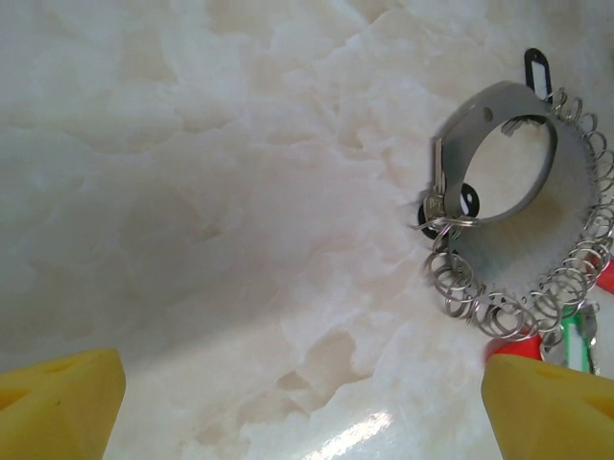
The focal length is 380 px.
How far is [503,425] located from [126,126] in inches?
6.09

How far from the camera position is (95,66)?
144mm

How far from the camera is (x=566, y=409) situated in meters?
0.067

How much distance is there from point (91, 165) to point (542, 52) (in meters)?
0.311

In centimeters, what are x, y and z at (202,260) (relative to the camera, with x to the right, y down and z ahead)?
(-3.9, 1.1, 15.0)

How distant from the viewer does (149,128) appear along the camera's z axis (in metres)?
0.149

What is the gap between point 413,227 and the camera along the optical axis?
19.7cm

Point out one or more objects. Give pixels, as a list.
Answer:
- keyring (504, 314)
- wide grey metal band (480, 115)

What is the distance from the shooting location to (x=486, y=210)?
224 mm

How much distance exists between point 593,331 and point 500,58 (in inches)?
7.59

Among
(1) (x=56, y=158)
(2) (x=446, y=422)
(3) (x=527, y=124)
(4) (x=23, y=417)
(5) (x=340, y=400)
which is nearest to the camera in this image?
(4) (x=23, y=417)

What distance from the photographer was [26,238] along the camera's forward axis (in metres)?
0.126

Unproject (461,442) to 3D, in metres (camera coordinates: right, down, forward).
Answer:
(0.082, 0.106, 0.189)

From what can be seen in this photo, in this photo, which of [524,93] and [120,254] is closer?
[120,254]

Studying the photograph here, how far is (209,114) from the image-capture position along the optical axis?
160 mm

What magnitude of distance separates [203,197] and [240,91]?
2.06 inches

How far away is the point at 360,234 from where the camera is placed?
0.183 meters

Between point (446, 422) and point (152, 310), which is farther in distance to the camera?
point (446, 422)
